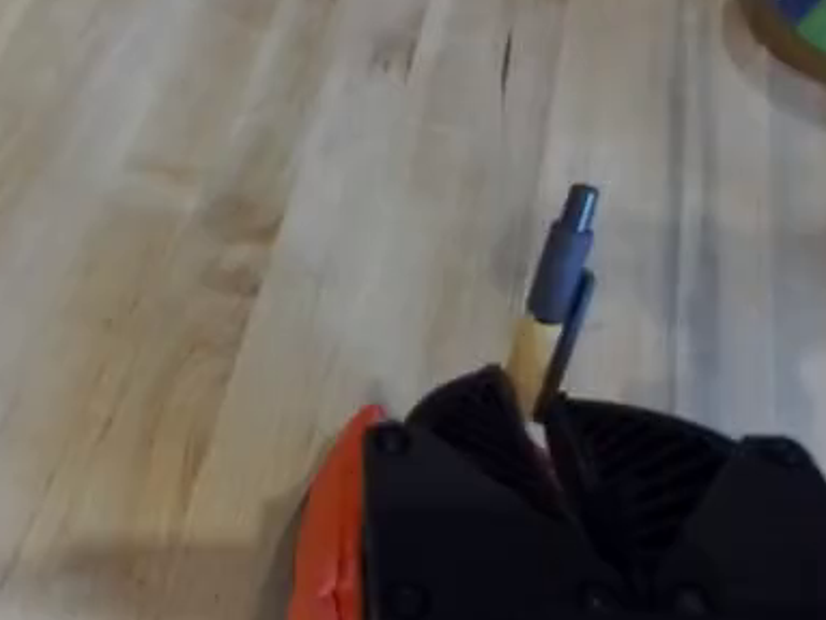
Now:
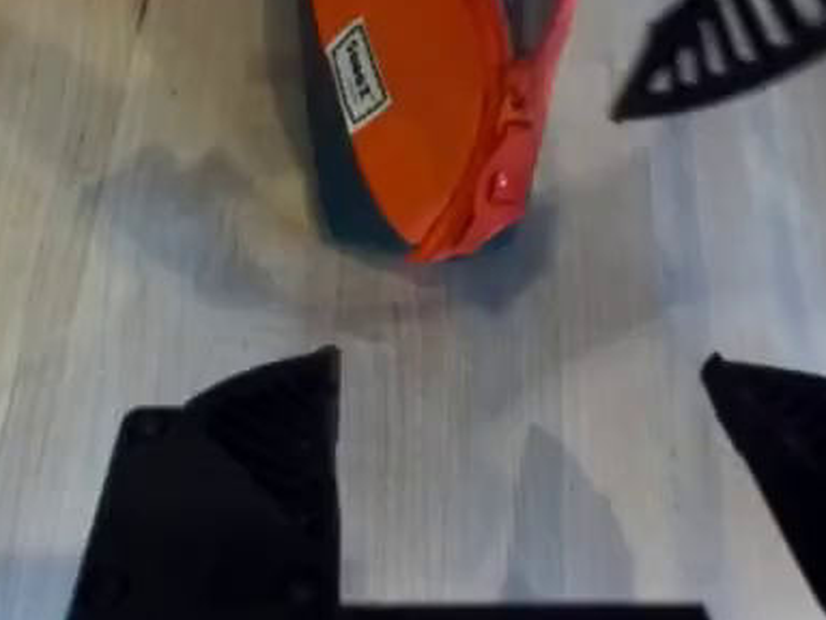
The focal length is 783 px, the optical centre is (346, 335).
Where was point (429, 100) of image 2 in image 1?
out of view
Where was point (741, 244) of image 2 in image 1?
out of view
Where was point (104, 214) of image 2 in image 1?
out of view
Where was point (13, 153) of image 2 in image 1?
out of view
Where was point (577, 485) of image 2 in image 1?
out of view
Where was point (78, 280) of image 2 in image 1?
out of view
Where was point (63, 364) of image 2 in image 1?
out of view
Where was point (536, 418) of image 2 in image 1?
out of view
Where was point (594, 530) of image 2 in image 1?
out of view
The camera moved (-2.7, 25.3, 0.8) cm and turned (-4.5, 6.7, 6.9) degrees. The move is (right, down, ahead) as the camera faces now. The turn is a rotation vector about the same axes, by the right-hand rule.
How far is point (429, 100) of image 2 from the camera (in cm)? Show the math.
Match in image 1: out of view, so can't triangulate
Estimated depth ≈ 25.6 cm
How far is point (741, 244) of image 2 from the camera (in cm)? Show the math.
Match in image 1: out of view, so can't triangulate
Estimated depth ≈ 34.9 cm
